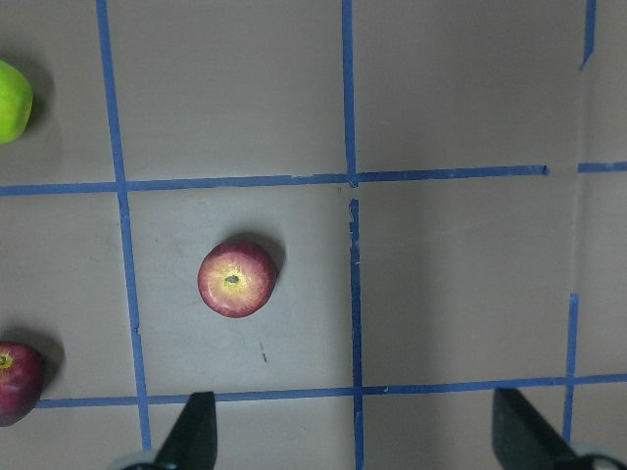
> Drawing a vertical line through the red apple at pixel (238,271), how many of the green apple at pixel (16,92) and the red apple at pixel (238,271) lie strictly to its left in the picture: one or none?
one
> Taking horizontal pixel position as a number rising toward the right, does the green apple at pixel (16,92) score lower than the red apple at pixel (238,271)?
yes
